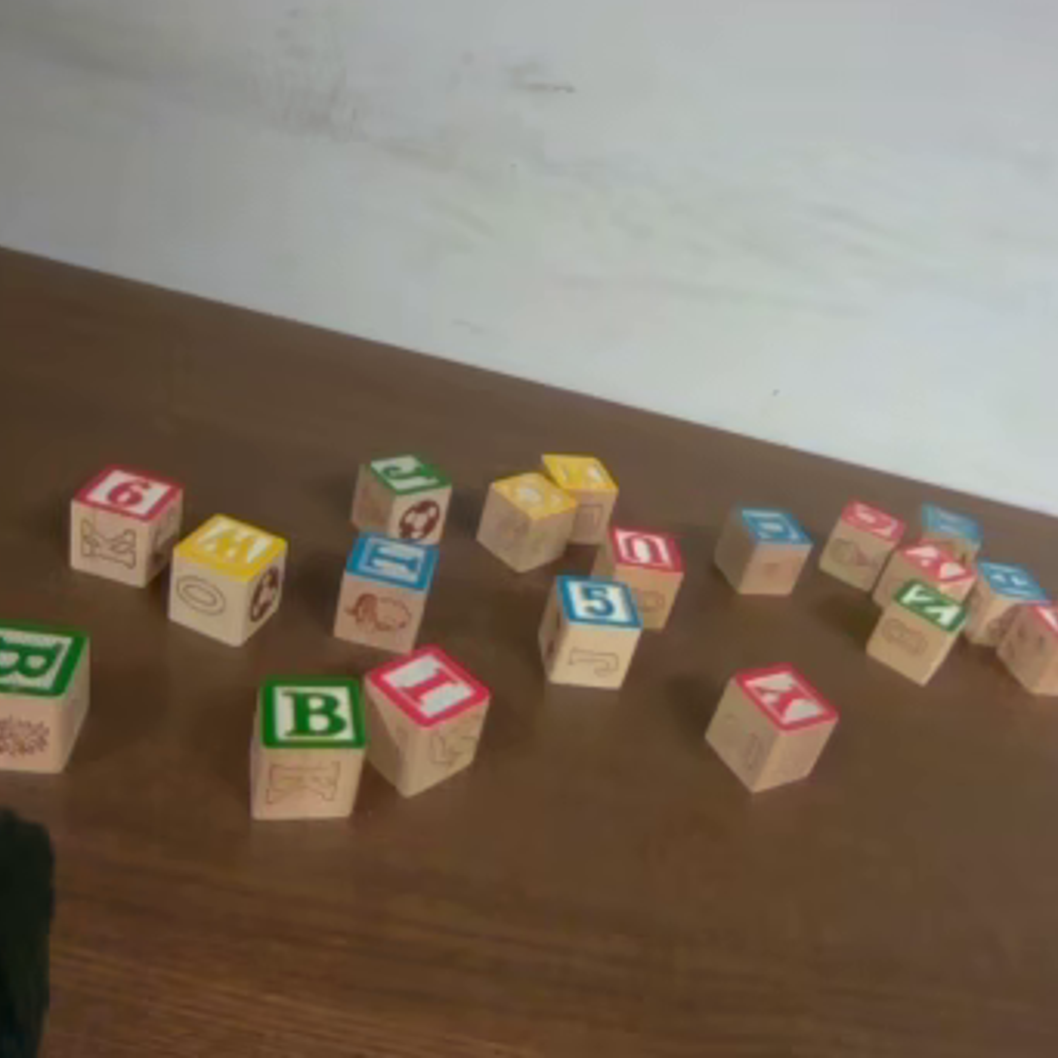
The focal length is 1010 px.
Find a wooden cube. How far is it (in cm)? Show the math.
Pixel: (128, 505)
Edges: (110, 575), (137, 471)
Size in pixels = sqrt((137 - 110)^2 + (575 - 471)^2) = 107 px
Physical size ≈ 4.0 cm
Depth = focal length * physical size / size in pixels = 1010 * 4.0 / 107 = 37.8 cm
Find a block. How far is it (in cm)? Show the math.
Pixel: (20, 691)
Edges: (18, 623), (18, 768)
Size in pixels = 768 - 623 = 145 px
Physical size ≈ 4.2 cm
Depth = focal length * physical size / size in pixels = 1010 * 4.2 / 145 = 29.3 cm
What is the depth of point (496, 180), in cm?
56.9
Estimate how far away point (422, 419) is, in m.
0.55
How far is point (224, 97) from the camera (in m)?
0.56
